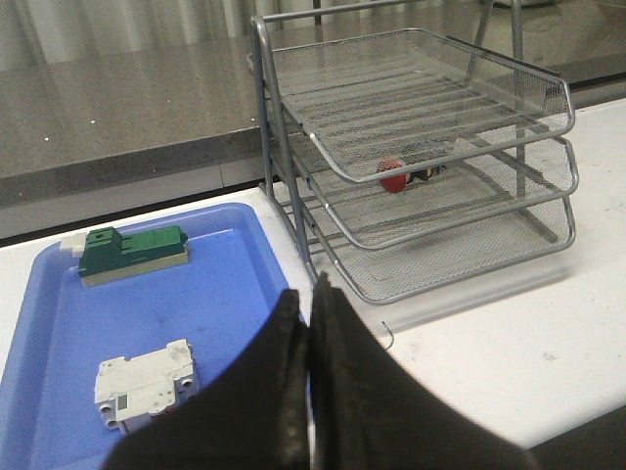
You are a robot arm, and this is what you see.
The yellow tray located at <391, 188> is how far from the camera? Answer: The camera can't see the yellow tray from here.
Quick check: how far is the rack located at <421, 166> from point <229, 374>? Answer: 36.4 centimetres
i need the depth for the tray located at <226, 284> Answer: 53.5 centimetres
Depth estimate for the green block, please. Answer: 55.0 centimetres
